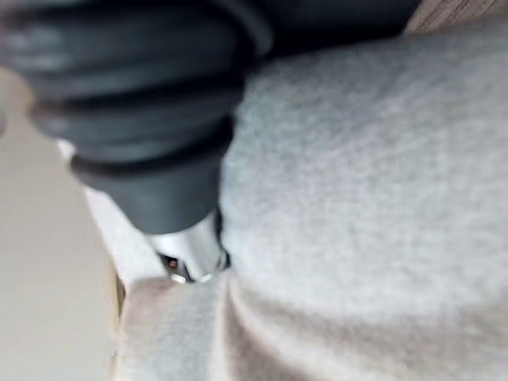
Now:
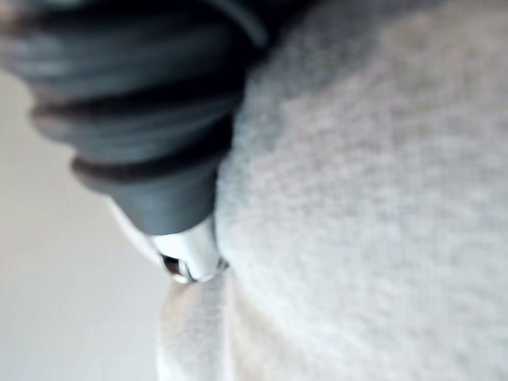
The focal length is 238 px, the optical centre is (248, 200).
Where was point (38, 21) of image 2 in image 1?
on the gripper
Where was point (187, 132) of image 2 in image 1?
on the gripper
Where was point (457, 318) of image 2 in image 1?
out of view
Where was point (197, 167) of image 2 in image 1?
on the gripper
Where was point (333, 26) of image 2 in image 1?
out of view
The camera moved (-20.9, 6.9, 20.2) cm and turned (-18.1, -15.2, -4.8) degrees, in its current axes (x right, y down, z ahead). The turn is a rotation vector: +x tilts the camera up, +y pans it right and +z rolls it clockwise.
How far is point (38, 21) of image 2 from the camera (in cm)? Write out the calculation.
Same point in image 1: it moves with the camera, so can't triangulate
Depth by eye ≈ 4.5 cm
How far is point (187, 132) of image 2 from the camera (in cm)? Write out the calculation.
Same point in image 1: it moves with the camera, so can't triangulate
Depth by eye ≈ 6.8 cm
